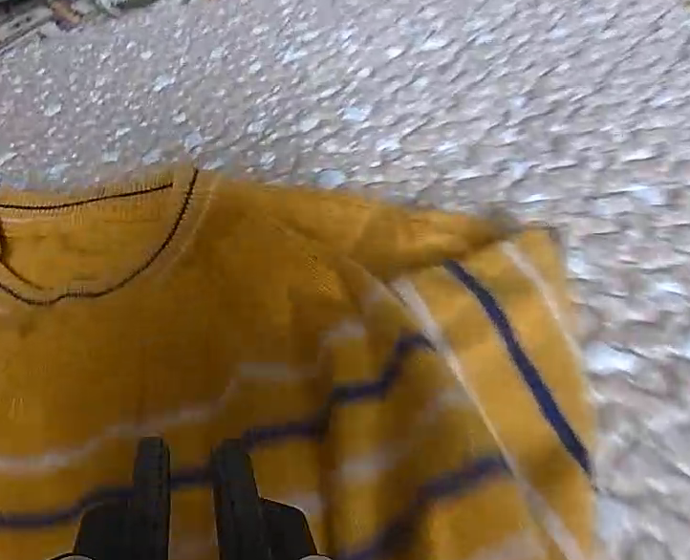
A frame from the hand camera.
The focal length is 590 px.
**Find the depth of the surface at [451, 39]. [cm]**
38.5

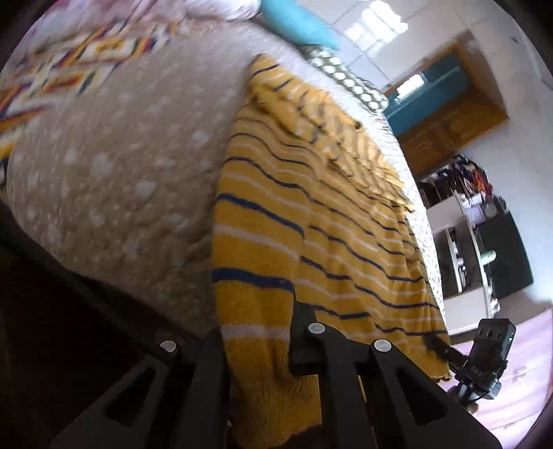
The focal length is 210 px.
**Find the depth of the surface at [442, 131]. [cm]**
204.2

